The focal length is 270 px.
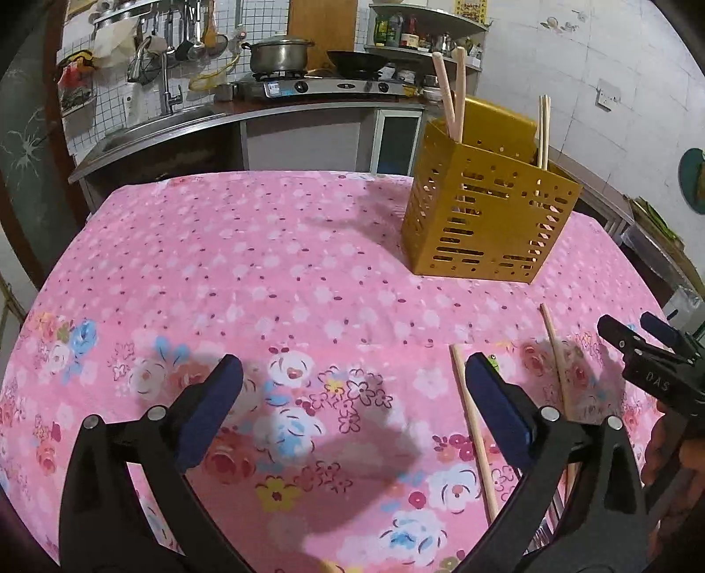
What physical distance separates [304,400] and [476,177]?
0.666 feet

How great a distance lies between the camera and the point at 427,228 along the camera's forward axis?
224 millimetres

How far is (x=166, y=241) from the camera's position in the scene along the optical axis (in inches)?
9.79

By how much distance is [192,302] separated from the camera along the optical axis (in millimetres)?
199

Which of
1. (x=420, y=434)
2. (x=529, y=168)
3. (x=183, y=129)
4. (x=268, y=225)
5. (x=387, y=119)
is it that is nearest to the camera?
(x=420, y=434)

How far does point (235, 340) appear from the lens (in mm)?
182

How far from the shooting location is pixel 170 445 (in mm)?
56

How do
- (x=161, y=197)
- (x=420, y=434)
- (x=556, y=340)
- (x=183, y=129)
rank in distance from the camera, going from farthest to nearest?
(x=183, y=129) → (x=161, y=197) → (x=556, y=340) → (x=420, y=434)

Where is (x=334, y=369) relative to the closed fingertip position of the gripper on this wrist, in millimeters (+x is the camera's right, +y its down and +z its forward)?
(-12, 25, 48)

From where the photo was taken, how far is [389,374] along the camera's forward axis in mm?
180

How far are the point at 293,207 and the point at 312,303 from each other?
14.4 centimetres

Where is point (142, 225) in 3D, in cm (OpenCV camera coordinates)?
(-26.8, -7.1, 26.7)

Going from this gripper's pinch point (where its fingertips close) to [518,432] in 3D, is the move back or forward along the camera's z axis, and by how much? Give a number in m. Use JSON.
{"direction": "back", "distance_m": 0.067}

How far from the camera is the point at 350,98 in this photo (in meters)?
0.960

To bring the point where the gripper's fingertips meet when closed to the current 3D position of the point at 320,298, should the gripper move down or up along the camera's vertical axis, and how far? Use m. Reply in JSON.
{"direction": "up", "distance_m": 0.021}

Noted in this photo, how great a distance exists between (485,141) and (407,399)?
250 millimetres

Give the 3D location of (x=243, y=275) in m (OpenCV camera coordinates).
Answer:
(-0.095, -0.005, 0.227)

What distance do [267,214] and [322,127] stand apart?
0.889 metres

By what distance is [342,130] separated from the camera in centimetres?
105.6

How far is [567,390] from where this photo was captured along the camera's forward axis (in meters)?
0.171

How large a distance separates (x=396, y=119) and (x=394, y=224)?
107.4cm

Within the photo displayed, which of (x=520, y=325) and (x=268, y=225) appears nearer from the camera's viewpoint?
(x=520, y=325)

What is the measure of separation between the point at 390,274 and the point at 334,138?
102.6 cm

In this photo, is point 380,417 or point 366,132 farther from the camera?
point 366,132

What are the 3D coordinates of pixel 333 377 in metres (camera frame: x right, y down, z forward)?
(-0.013, 0.064, 0.175)

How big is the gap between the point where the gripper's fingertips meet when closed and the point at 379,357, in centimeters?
6.5

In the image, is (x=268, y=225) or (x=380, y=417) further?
(x=268, y=225)
